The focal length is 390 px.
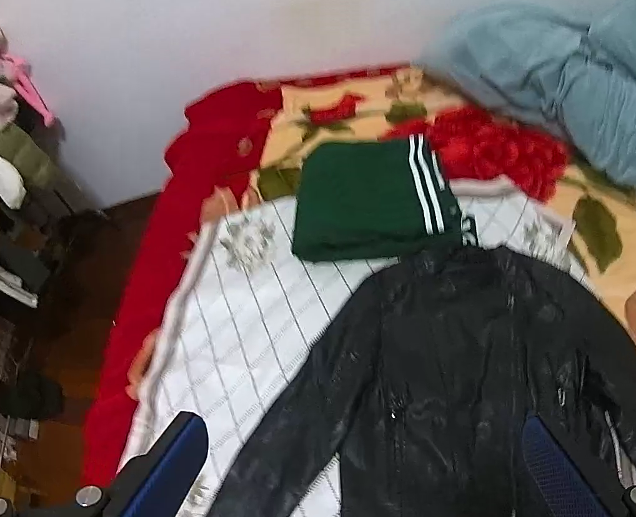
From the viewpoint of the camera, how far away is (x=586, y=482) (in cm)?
6.5

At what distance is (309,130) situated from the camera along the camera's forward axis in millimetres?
1083

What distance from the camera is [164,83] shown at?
1.439m

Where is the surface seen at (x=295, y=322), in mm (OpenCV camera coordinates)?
(-36, 103, 613)

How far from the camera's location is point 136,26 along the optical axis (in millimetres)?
1204

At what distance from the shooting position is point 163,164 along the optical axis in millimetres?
1839

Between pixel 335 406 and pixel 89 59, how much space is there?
170.1 cm

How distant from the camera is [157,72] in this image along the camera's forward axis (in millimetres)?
1390

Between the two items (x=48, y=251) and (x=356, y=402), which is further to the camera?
(x=48, y=251)

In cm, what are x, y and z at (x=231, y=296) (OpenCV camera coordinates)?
(-16.1, 6.7, 69.8)

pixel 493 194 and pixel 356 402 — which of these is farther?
pixel 493 194

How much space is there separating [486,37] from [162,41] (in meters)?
1.177

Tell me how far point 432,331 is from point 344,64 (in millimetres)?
1209

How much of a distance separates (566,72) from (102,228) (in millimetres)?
2236

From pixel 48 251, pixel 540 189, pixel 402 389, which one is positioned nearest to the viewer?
pixel 402 389

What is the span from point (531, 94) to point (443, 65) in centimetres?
26.4

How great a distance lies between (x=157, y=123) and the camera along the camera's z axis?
1.614 meters

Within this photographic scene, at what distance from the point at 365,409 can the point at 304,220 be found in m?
0.381

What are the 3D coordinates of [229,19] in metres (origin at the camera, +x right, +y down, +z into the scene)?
(-0.344, -0.890, 1.206)

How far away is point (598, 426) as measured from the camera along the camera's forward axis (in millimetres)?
341

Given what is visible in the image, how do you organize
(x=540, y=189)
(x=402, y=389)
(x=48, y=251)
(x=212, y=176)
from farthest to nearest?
1. (x=48, y=251)
2. (x=212, y=176)
3. (x=540, y=189)
4. (x=402, y=389)

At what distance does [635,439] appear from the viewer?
11.74 inches
